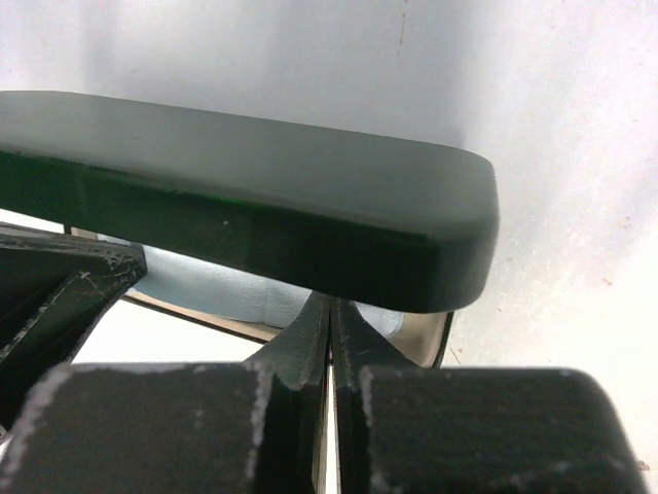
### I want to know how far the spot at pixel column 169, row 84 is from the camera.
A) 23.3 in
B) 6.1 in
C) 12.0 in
B

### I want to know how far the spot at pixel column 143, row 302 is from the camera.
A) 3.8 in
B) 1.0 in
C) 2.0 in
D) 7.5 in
D

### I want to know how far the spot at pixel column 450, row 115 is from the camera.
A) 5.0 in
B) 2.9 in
A

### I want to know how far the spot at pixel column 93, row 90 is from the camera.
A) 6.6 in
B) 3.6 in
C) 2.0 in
A

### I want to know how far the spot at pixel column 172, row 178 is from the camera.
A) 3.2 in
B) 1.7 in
A

